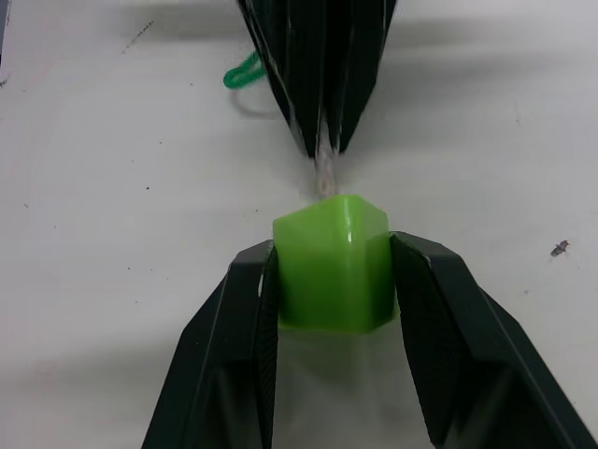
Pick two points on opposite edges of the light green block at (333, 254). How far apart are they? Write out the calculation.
Actual size ≈ 3.0 cm
Opposite edges: (329, 197), (339, 332)
Size in the image = √((339 - 329)² + (332 - 197)²) = 135 px
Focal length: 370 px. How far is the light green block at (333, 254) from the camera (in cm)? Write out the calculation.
Depth = focal length · actual size / size in the image = 370 · 3.0 / 135 = 8.2 cm
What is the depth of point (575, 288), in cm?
10.1
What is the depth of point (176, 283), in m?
0.099
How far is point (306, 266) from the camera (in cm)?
8.5
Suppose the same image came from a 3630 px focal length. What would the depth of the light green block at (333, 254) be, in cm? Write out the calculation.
Depth = focal length · actual size / size in the image = 3630 · 3.0 / 135 = 80.7 cm
